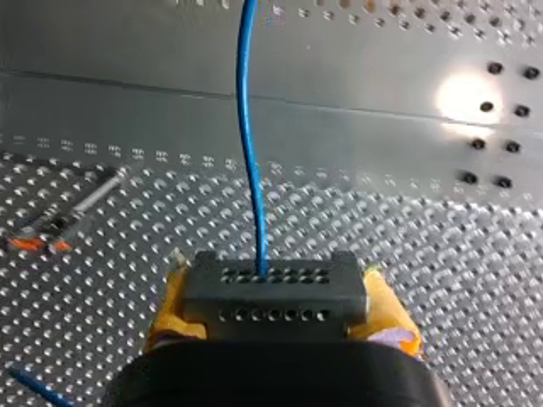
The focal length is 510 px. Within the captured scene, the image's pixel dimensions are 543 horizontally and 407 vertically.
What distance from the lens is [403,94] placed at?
1.398ft

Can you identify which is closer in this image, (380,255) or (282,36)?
(282,36)

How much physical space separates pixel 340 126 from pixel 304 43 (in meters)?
0.07

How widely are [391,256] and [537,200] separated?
5.28 inches

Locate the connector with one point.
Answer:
(275, 297)

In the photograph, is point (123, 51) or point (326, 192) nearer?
point (123, 51)

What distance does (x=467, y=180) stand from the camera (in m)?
0.45

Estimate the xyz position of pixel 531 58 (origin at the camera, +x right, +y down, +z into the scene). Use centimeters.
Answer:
(21.0, -11.7, 41.8)

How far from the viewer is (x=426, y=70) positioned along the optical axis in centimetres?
42.1

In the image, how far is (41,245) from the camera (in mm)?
297

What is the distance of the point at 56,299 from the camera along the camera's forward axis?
47.9 cm

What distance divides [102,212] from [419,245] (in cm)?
28.7

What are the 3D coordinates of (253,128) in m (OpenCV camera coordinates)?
(-0.015, -0.064, 0.434)

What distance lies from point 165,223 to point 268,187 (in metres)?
0.10

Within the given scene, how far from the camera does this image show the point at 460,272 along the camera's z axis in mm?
471

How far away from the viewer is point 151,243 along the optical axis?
1.520 feet

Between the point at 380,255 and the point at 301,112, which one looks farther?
the point at 380,255

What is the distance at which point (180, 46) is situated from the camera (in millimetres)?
415
